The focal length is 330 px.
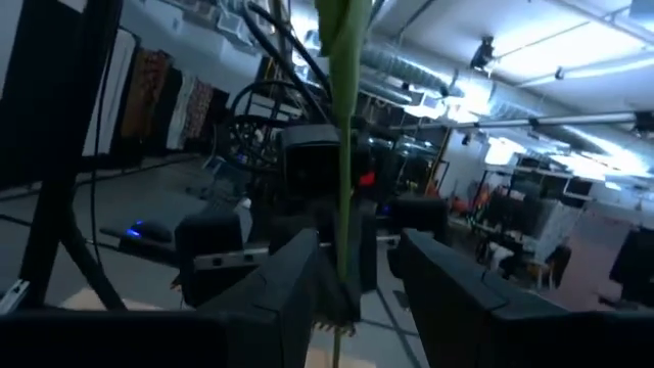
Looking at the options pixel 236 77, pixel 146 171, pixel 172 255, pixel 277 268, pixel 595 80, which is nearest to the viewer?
pixel 277 268

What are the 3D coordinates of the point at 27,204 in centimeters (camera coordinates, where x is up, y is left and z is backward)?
(-16.8, 260.8, -282.7)

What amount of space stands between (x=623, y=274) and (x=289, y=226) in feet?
10.23

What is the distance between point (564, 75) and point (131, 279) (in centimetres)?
466.8

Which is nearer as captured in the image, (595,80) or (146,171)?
(595,80)

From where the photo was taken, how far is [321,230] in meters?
0.23

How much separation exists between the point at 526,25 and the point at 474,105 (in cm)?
151.1

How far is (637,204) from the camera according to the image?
4.45m

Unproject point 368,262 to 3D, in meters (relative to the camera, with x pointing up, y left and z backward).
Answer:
(-0.050, -0.025, -0.217)

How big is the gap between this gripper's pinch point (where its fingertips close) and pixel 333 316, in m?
0.08

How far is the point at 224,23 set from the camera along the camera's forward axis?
4.92 m

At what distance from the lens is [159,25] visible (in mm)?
4836

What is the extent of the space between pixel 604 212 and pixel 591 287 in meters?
1.06

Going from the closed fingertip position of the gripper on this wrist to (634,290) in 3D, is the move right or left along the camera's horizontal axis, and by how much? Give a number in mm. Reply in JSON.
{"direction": "right", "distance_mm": 2081}

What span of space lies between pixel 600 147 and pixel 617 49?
2.02 metres

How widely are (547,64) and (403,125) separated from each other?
2.29 metres

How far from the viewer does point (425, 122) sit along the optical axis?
5.56 meters

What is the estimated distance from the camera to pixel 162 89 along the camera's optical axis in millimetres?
4700

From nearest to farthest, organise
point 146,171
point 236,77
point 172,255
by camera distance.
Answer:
point 172,255 → point 146,171 → point 236,77

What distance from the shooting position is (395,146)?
5655 millimetres

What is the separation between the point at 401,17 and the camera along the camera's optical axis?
3.86 metres

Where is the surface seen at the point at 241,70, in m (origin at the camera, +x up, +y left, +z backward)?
(1.847, 1.417, -5.298)

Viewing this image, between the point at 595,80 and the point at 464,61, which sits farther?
the point at 464,61

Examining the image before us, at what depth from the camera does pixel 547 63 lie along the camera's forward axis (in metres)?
3.73

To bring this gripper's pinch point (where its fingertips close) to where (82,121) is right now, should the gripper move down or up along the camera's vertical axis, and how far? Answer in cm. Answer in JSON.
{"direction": "up", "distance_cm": 12.7}

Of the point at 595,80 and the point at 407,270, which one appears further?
the point at 595,80

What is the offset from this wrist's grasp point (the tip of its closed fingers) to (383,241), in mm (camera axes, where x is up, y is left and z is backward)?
(-22, -28, -128)
